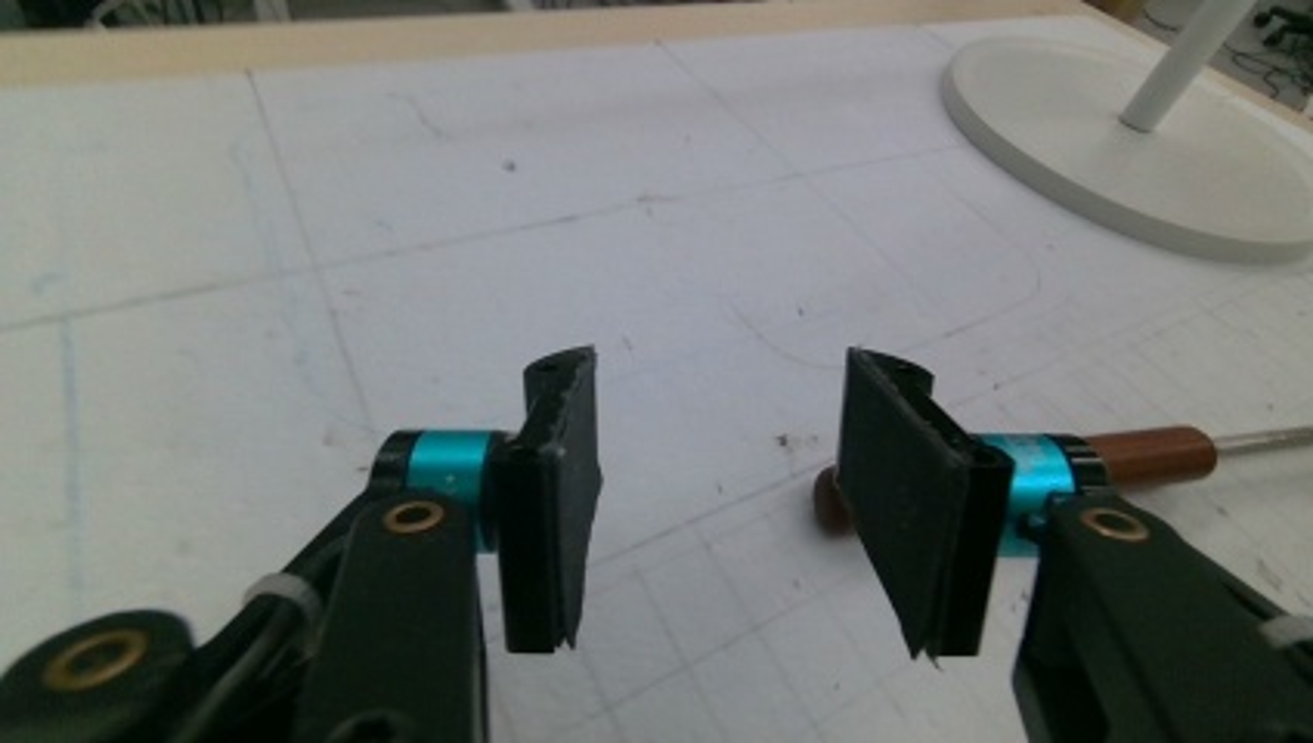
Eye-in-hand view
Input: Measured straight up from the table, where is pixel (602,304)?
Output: It's 0.0 inches up.
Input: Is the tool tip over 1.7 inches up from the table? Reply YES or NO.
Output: YES
